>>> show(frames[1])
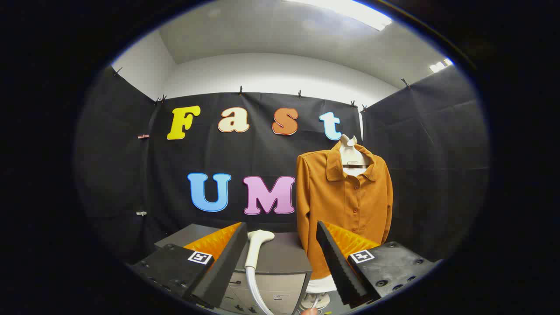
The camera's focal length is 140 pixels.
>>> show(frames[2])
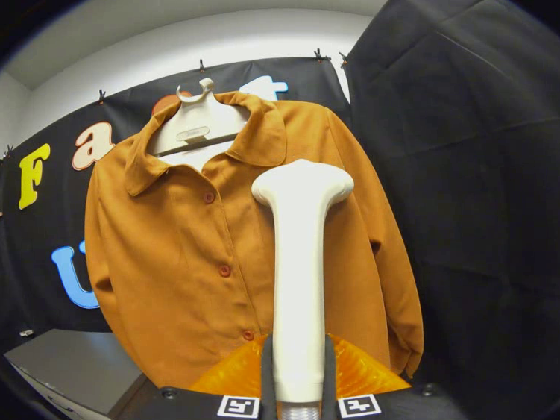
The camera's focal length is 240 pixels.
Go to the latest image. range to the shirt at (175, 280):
0.284 m
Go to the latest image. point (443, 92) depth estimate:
0.490 m
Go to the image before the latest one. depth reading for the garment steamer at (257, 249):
0.417 m
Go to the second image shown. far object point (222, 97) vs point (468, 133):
point (468, 133)
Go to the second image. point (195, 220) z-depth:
0.294 m
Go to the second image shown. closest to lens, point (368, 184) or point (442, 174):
point (368, 184)
